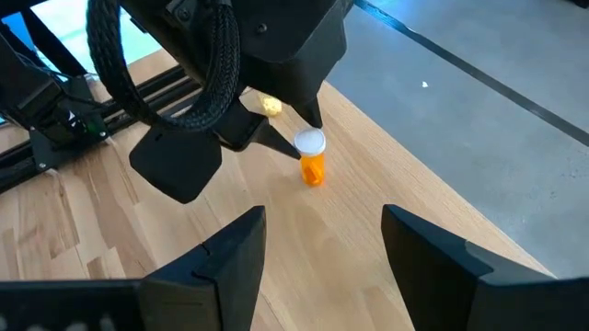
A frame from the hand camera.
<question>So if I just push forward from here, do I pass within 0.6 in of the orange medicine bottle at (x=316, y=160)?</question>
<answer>No</answer>
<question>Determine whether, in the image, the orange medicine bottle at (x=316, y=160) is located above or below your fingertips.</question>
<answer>Above</answer>
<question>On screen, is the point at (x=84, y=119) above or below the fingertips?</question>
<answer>Above</answer>
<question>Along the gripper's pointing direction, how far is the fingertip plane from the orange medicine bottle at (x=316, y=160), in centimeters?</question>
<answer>15.0 cm</answer>
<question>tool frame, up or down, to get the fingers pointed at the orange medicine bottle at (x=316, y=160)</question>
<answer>Down</answer>
